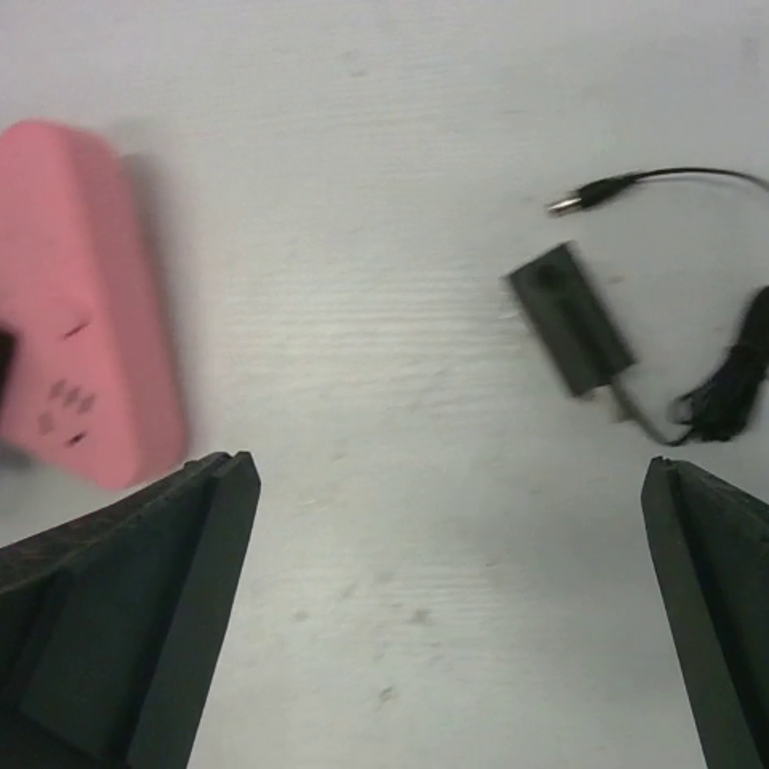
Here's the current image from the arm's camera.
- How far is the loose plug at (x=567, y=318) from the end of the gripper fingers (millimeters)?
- about 101 millimeters
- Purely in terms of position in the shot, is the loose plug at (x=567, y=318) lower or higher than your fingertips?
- higher
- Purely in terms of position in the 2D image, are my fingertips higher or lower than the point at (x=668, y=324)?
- lower
